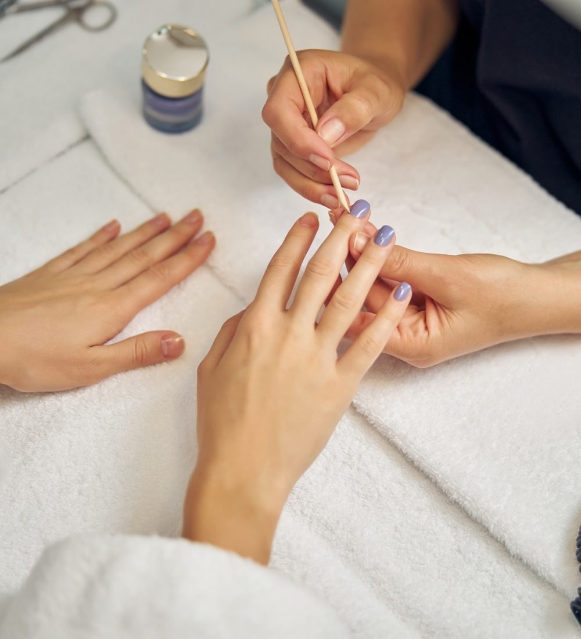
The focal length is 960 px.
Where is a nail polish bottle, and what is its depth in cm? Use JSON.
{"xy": [173, 78], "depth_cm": 49.3}
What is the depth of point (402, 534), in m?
0.427
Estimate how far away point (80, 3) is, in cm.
60.6
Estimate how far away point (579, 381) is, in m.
0.458
